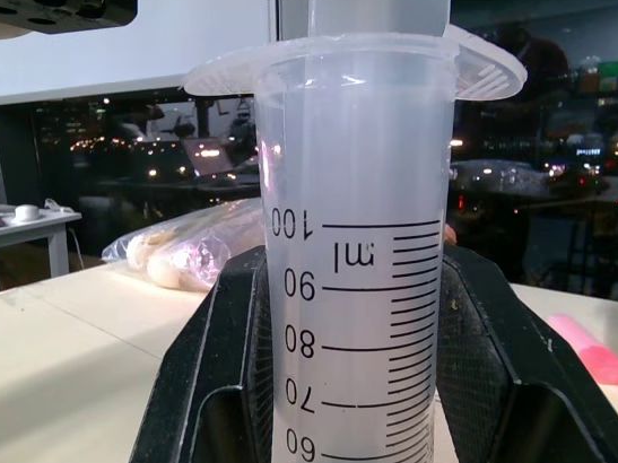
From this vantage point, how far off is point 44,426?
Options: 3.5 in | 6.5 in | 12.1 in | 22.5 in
12.1 in
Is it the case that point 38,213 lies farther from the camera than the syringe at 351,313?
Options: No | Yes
Yes
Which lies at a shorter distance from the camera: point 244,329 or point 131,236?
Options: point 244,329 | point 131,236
point 244,329
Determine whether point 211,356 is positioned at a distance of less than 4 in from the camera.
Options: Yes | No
Yes
